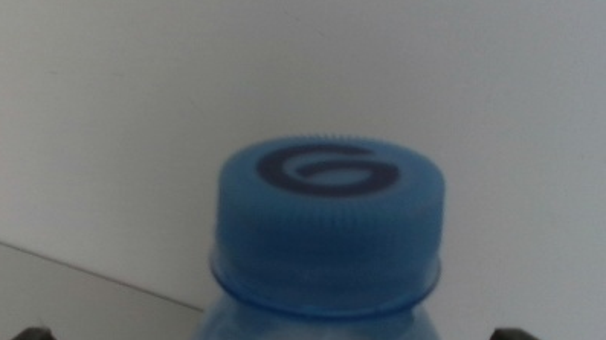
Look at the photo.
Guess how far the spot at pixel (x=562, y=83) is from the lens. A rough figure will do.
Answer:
around 0.24 metres
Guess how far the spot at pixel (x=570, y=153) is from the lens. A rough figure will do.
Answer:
around 0.24 metres
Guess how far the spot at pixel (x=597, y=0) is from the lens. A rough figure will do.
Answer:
around 0.22 metres
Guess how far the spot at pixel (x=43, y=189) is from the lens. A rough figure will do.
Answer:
around 0.35 metres
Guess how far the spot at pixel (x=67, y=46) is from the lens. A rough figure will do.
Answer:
around 0.31 metres
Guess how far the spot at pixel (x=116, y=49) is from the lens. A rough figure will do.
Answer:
around 0.30 metres
